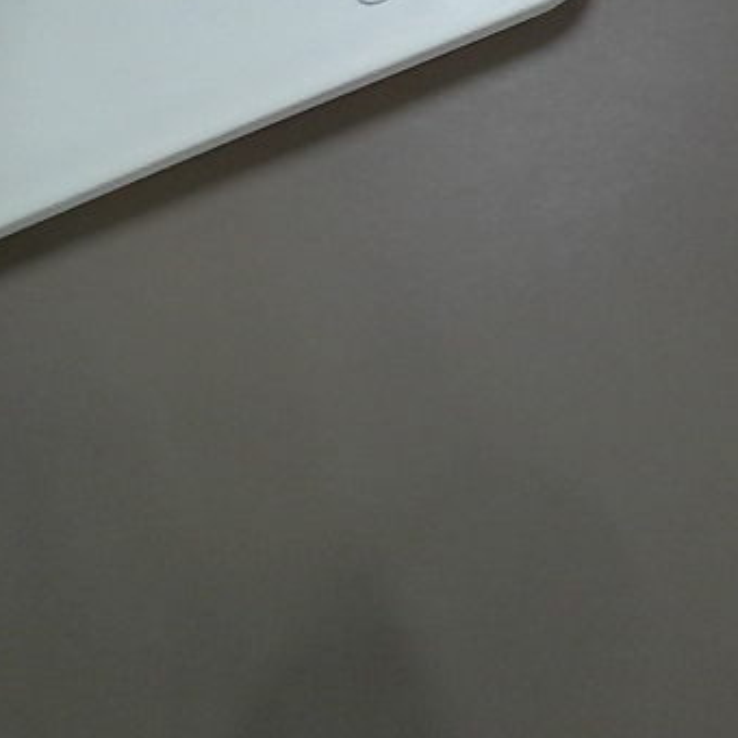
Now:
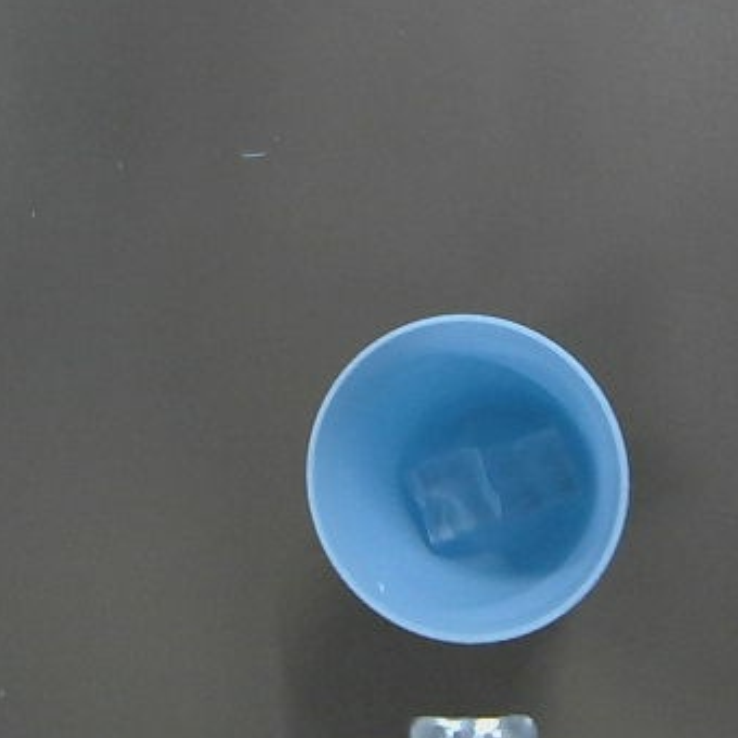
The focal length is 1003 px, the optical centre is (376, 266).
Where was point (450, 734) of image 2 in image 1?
out of view
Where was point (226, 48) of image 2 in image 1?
out of view
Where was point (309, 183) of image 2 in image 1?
out of view
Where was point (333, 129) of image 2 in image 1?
out of view
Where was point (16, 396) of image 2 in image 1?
out of view
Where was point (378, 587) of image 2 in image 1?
out of view
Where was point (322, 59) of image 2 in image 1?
out of view
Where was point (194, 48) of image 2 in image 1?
out of view
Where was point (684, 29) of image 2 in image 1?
[337, 313]
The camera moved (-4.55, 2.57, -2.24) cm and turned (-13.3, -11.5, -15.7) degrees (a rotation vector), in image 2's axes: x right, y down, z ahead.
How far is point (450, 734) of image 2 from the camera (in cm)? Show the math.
In image 1: out of view, so can't triangulate
Estimated depth ≈ 16.8 cm
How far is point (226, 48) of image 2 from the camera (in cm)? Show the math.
In image 1: out of view, so can't triangulate
Estimated depth ≈ 37.4 cm
